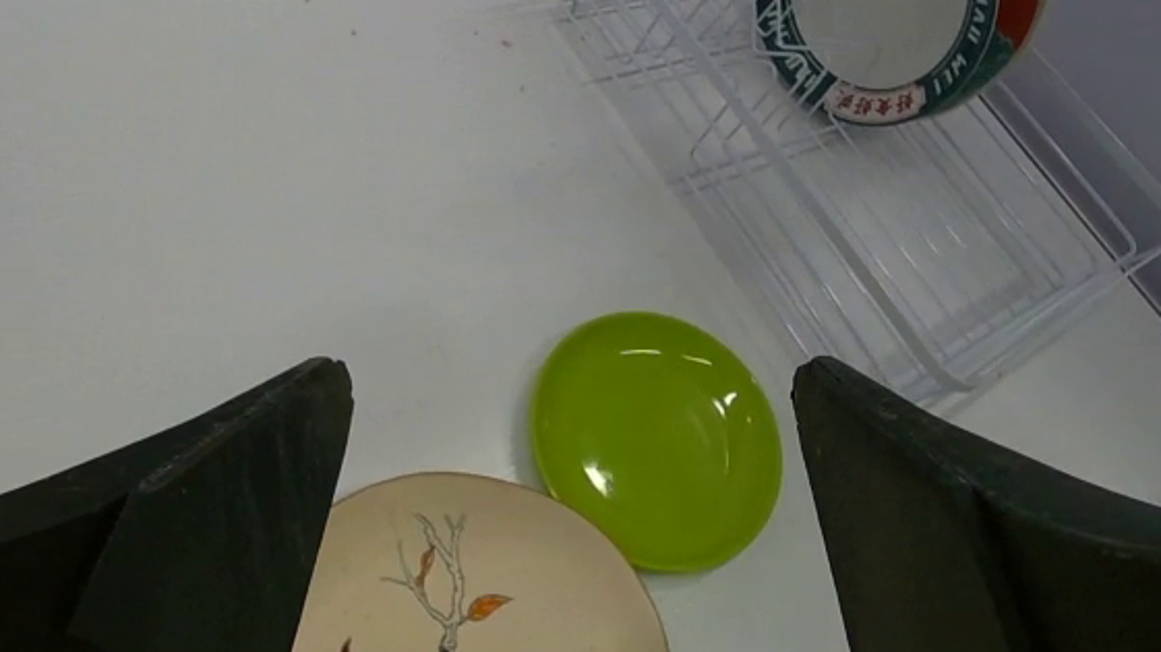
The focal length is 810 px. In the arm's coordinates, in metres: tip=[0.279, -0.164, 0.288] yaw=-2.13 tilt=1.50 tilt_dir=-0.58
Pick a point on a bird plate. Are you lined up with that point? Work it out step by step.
Bird plate: pixel (452, 640)
Where the gripper would land, going straight down: (396, 641)
Gap right in the picture ≈ 0.026 m
Gap up in the picture ≈ 0.002 m
Picture right, in the arm's axes = (cos(yaw), sin(yaw)) = (cos(-2.13), sin(-2.13)) = (-0.531, -0.848)
Picture up, in the arm's axes = (-sin(yaw), cos(yaw)) = (0.848, -0.531)
Move = gap right × picture right + gap up × picture up = 0.026 × (-0.531, -0.848) + 0.002 × (0.848, -0.531) = (-0.012, -0.023) m
New position = tip + move = (0.279, -0.164) + (-0.012, -0.023) = (0.267, -0.187) m
Length of the move = √((-0.012)² + (-0.023)²) = 0.026 m
Lined up (within 0.02 m)? 0.026 ≥ 0.02, so no
